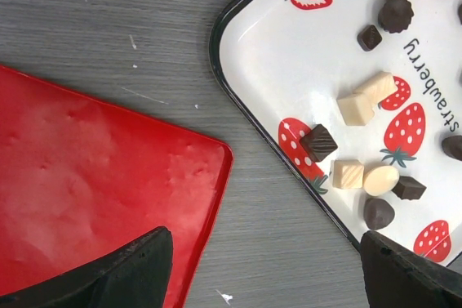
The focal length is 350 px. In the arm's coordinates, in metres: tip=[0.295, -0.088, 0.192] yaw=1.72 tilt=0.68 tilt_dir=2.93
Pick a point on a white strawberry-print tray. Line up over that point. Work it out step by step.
White strawberry-print tray: at (291, 63)
Where the gripper would land: (212, 167)
Offset right in the image ≈ 0.071 m
Offset up in the image ≈ 0.088 m
Image right, in the arm's axes = (cos(yaw), sin(yaw)) = (cos(1.72), sin(1.72)) = (-0.149, 0.989)
Image up, in the arm's axes = (-sin(yaw), cos(yaw)) = (-0.989, -0.149)
Move = offset right × image right + offset up × image up = 0.071 × (-0.149, 0.989) + 0.088 × (-0.989, -0.149) = (-0.098, 0.057) m
Target = tip + move = (0.295, -0.088) + (-0.098, 0.057) = (0.197, -0.031) m
Length of the move = √((-0.098)² + 0.057²) = 0.113 m
Lined up before the move (within 0.02 m)? 0.113 ≥ 0.02, so no
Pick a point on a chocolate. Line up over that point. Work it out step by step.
Chocolate: at (317, 143)
Where the gripper would land: (212, 167)
Offset right in the image ≈ 0.093 m
Offset up in the image ≈ 0.020 m
Image right, in the arm's axes = (cos(yaw), sin(yaw)) = (cos(1.72), sin(1.72)) = (-0.149, 0.989)
Image up, in the arm's axes = (-sin(yaw), cos(yaw)) = (-0.989, -0.149)
Move = offset right × image right + offset up × image up = 0.093 × (-0.149, 0.989) + 0.020 × (-0.989, -0.149) = (-0.034, 0.089) m
Target = tip + move = (0.295, -0.088) + (-0.034, 0.089) = (0.261, 0.001) m
Length of the move = √((-0.034)² + 0.089²) = 0.095 m
Lined up before the move (within 0.02 m)? 0.095 ≥ 0.02, so no
